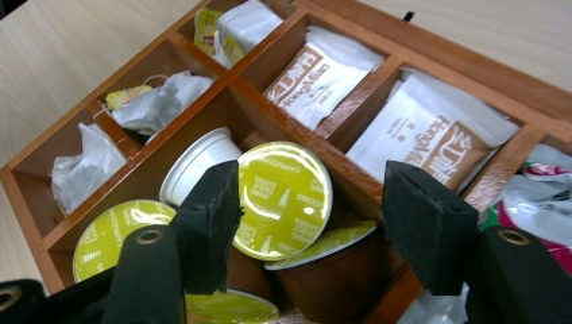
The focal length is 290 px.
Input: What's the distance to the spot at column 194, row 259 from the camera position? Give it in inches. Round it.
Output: 3 inches.
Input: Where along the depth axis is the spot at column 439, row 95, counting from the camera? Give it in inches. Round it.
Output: 5 inches.
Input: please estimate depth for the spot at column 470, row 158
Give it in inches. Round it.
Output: 5 inches.
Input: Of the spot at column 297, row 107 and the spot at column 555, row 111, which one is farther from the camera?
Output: The spot at column 297, row 107.
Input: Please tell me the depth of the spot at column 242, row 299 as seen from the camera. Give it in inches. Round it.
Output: 5 inches.
